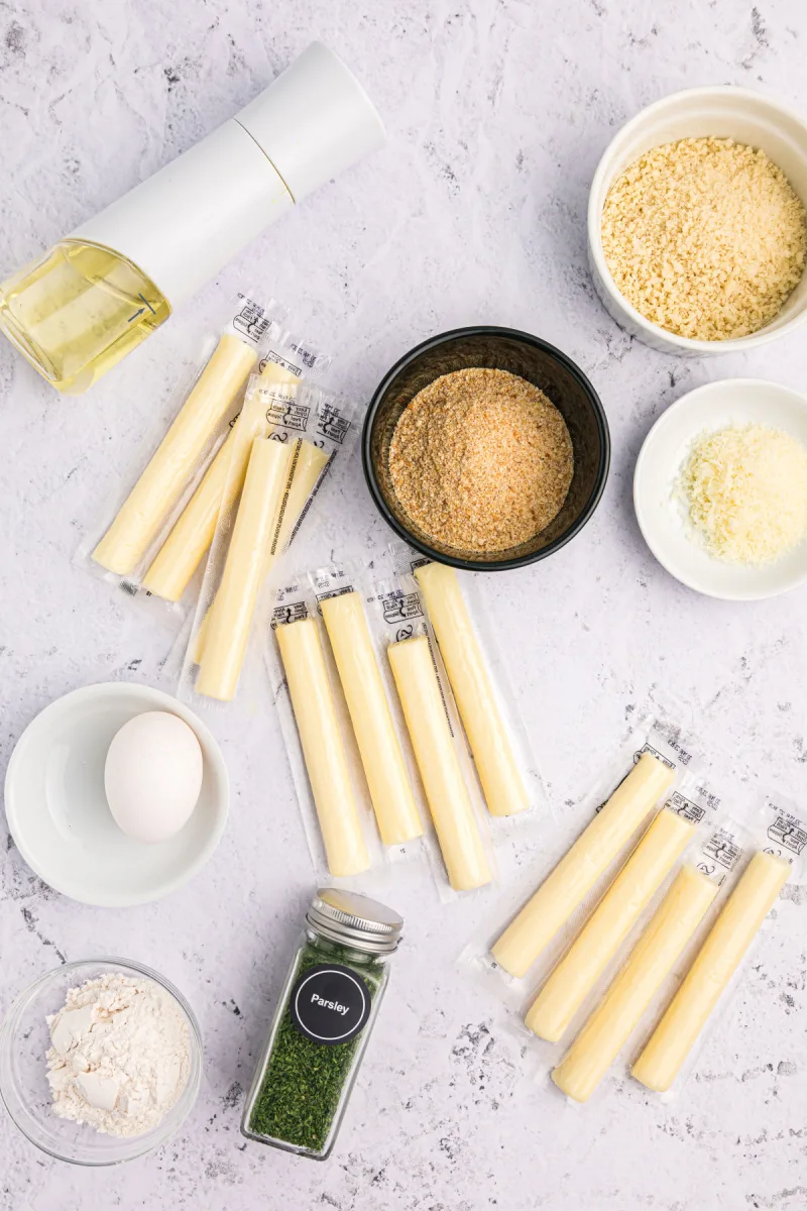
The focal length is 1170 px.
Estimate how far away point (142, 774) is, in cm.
48.1
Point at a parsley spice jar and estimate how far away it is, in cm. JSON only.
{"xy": [321, 1023], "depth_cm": 50.0}
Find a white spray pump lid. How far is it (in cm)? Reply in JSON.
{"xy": [241, 176], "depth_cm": 47.7}
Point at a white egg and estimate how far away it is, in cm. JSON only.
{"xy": [152, 775], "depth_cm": 48.1}
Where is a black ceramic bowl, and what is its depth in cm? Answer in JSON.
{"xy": [524, 365], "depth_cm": 50.4}
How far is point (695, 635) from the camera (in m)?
0.543
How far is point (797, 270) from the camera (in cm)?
50.2
